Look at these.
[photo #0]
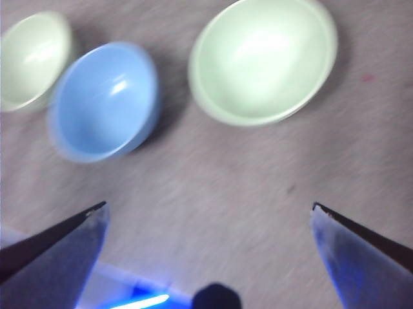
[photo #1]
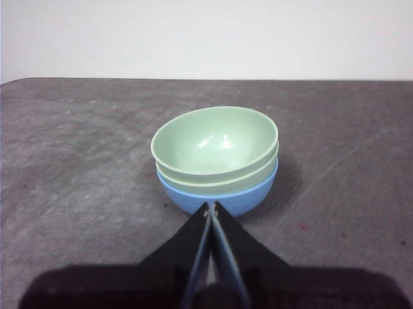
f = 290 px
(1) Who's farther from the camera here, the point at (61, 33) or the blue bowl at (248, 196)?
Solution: the point at (61, 33)
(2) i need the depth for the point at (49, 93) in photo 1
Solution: about 790 mm
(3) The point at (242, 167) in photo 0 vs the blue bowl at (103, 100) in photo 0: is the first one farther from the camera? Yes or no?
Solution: no
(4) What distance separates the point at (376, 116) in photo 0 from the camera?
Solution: about 288 mm
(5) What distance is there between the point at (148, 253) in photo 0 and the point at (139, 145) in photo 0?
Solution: about 125 mm
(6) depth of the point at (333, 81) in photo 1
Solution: about 691 mm
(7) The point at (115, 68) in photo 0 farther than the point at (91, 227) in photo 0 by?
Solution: about 274 mm
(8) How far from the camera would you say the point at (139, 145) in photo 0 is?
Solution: about 344 mm
